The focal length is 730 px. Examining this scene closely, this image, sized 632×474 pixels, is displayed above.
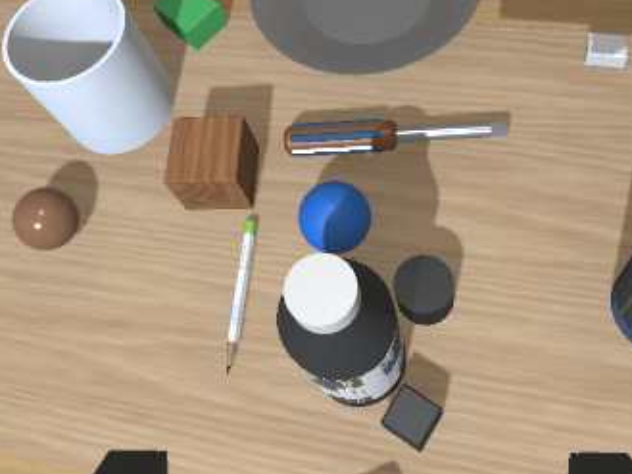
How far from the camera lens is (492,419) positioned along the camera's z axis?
392mm

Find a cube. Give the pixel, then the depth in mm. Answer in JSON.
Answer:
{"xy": [412, 417], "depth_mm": 377}

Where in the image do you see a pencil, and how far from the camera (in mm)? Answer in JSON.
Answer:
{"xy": [241, 290], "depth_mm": 434}

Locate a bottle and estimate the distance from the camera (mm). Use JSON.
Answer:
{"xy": [342, 329], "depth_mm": 304}

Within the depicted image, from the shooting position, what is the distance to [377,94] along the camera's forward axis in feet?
1.55

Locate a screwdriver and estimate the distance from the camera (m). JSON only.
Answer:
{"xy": [375, 135], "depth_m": 0.440}

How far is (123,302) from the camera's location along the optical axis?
0.45m

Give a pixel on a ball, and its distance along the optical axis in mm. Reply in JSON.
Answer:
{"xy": [335, 217], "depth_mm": 403}

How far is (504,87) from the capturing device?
0.46 meters

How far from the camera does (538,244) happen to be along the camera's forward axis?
420mm

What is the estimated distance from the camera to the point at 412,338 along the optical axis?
41.4 centimetres

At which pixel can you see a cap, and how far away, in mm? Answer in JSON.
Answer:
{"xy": [425, 290], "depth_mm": 395}

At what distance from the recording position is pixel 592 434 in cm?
38.2

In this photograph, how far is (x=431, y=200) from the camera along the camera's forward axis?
44.1 cm

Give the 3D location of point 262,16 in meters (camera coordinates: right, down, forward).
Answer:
(-0.037, -0.153, 0.489)
